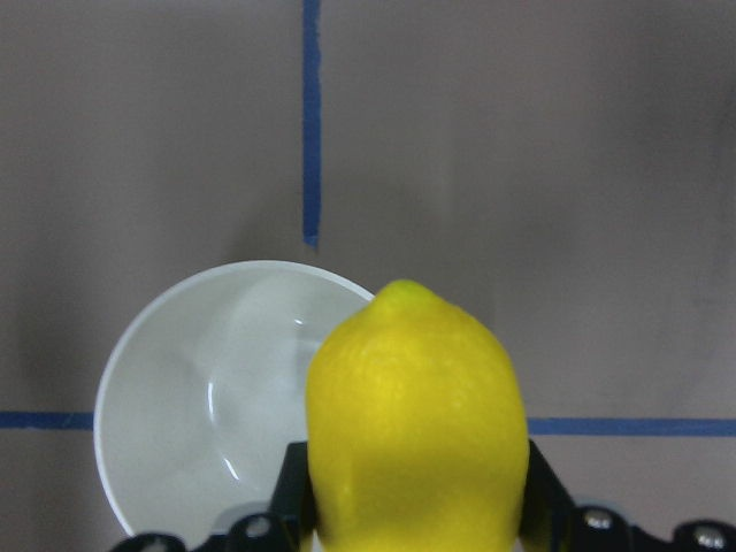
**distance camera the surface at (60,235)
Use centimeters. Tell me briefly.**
The distance from the camera to the surface at (60,235) is 29.5 centimeters.

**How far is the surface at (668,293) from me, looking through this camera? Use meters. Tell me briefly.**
Looking through the camera, the surface at (668,293) is about 0.287 meters away.

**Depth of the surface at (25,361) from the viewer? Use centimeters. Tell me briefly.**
From where the picture was taken, the surface at (25,361) is about 30.1 centimeters away.

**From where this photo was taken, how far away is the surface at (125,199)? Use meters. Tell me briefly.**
The range from the camera to the surface at (125,199) is 0.292 meters.

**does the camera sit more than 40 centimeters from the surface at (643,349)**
No.

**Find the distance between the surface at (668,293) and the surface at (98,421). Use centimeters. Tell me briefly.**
distance from the surface at (668,293) to the surface at (98,421) is roughly 28.9 centimeters

